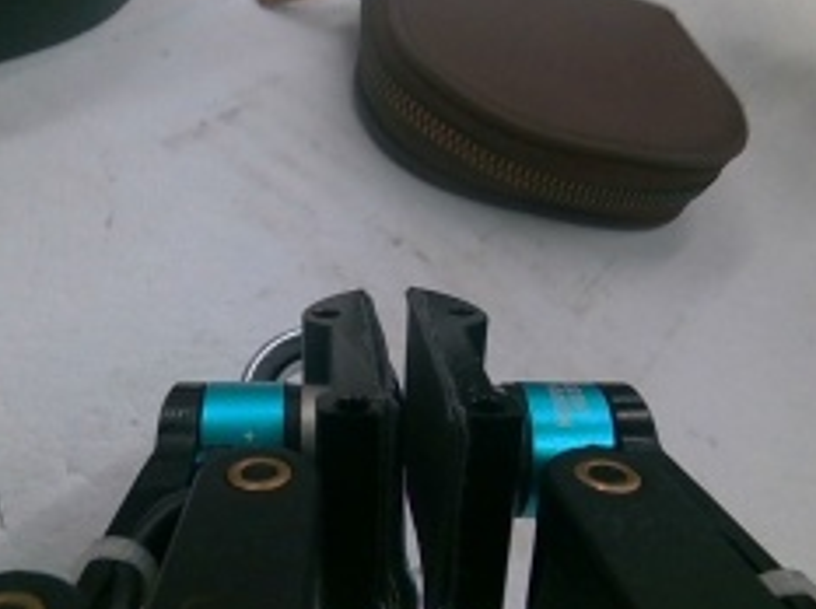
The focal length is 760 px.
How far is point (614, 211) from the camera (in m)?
0.201
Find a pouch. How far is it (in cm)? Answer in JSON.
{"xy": [548, 99], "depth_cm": 19.0}
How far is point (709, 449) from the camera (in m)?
0.174
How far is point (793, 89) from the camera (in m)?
0.303
